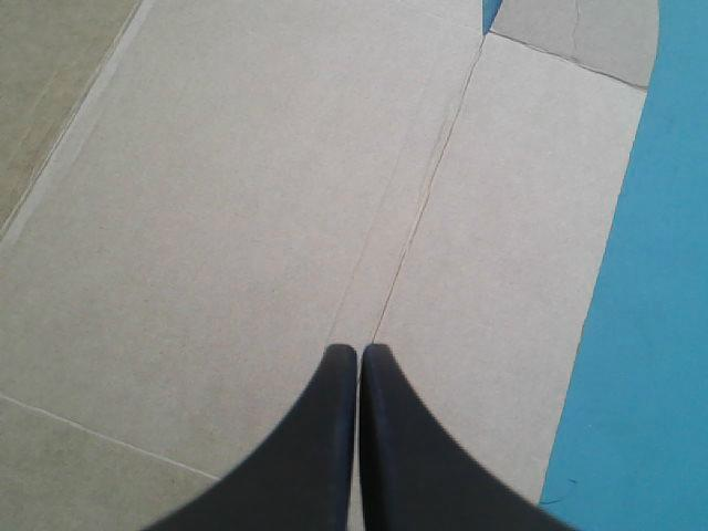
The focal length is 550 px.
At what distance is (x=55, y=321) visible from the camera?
0.258 metres

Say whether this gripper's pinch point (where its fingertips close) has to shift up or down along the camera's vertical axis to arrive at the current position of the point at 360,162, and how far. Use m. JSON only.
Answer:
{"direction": "up", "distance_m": 0.074}

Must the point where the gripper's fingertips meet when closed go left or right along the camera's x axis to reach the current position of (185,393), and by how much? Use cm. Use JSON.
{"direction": "left", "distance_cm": 7.9}

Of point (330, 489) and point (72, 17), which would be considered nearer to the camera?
point (330, 489)

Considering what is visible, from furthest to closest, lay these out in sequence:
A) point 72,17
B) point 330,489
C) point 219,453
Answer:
point 72,17 > point 219,453 > point 330,489

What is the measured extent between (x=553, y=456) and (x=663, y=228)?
137mm

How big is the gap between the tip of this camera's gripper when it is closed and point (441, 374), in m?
0.156

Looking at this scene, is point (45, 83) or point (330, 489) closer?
point (330, 489)

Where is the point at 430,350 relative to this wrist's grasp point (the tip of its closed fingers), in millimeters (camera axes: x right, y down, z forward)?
(38, 23, 149)

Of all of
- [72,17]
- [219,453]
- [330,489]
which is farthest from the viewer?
[72,17]

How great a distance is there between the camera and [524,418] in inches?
10.51

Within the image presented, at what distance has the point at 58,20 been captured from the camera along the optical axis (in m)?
0.304

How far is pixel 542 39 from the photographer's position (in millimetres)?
327

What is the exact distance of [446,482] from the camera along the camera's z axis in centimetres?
7.0

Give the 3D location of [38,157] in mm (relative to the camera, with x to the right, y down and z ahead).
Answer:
(-160, -42, 280)

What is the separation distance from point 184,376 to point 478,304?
0.486ft

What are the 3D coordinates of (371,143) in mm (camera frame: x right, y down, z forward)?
(10, -53, 299)

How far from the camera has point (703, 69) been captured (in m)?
0.332

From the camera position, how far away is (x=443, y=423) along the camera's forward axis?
263mm

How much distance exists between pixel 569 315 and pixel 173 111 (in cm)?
23.4

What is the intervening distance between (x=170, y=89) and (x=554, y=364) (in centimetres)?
24.7

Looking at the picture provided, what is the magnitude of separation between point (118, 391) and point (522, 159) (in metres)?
0.237

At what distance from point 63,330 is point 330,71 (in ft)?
0.627

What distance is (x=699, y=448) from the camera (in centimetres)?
27.2

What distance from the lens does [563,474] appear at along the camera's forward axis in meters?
0.263

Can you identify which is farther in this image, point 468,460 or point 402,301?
point 402,301

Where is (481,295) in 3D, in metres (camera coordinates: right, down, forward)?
(0.066, 0.029, 0.281)
